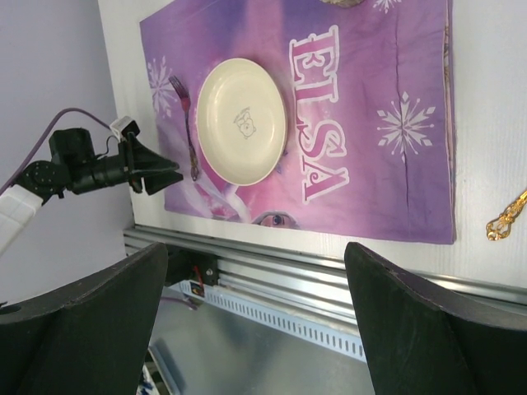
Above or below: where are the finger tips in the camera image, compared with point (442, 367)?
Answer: above
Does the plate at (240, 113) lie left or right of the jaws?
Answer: left
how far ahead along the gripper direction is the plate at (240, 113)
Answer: 37.2 cm
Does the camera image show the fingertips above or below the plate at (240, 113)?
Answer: below
